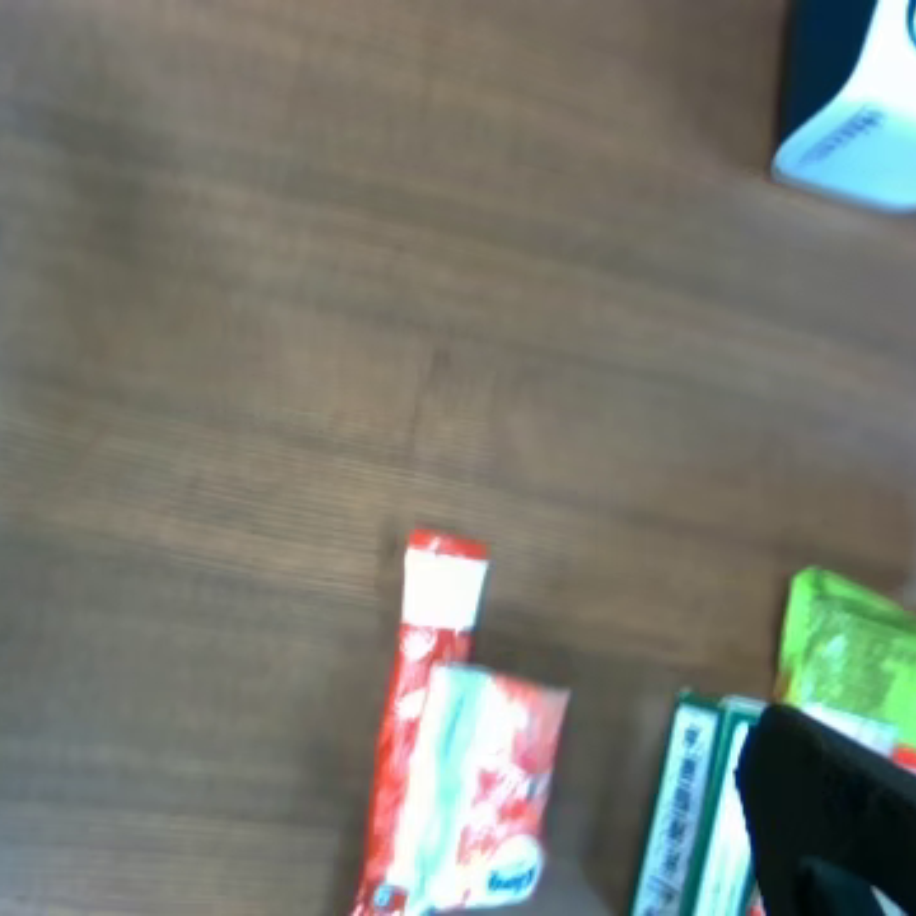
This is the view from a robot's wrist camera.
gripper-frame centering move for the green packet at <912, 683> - right 22.7 cm / down 14.7 cm
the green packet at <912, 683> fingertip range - 32.5 cm
